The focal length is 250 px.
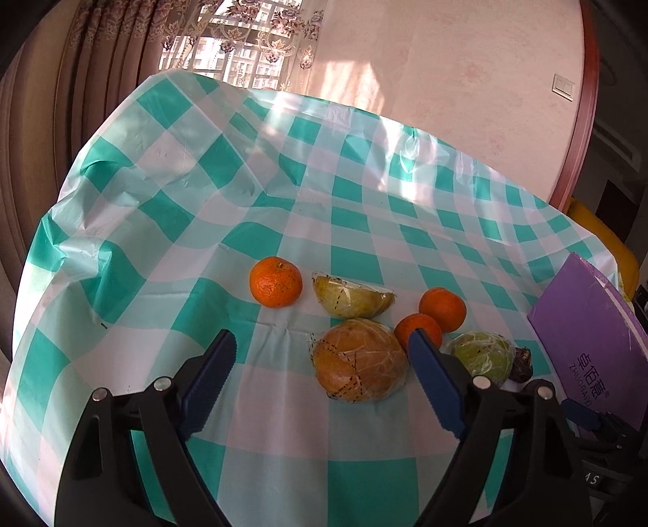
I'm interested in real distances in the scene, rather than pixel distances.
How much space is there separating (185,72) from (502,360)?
473mm

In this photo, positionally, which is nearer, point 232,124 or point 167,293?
point 167,293

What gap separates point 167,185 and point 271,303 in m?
0.198

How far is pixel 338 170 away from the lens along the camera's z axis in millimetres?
462

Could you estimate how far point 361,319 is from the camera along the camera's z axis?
169mm

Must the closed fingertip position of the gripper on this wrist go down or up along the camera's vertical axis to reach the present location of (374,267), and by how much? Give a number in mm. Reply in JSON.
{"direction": "up", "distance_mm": 34}

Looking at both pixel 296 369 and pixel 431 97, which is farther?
pixel 431 97

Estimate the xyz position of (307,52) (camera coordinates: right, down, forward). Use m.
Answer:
(-0.073, -1.031, 0.872)

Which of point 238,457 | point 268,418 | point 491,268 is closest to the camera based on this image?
point 238,457

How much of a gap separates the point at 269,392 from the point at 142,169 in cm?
24.3

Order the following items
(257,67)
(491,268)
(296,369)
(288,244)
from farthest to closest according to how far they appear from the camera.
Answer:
(257,67) > (491,268) > (288,244) > (296,369)

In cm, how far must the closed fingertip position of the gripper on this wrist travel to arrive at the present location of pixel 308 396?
4.8

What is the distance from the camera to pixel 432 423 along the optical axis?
0.447 feet

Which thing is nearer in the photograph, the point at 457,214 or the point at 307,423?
the point at 307,423

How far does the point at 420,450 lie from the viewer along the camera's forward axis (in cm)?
11.9

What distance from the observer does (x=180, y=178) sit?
244 millimetres

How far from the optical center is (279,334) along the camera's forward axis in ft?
0.573

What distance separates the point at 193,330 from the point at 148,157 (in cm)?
19.1

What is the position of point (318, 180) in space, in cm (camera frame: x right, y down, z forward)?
(-0.7, -15.8, 44.0)

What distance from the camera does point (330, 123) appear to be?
464 mm

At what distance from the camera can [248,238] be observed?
0.834ft

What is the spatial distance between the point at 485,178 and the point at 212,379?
0.666m

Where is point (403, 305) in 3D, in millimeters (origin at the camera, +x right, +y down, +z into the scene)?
(79, 39, 234)

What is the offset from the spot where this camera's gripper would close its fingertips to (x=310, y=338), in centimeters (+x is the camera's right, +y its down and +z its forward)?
(-0.9, 1.8, 4.8)

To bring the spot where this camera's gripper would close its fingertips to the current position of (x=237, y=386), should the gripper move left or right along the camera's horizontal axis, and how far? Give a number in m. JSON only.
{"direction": "left", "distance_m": 0.052}

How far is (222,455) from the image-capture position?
3.81 inches

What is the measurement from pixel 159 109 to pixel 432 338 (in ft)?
1.146
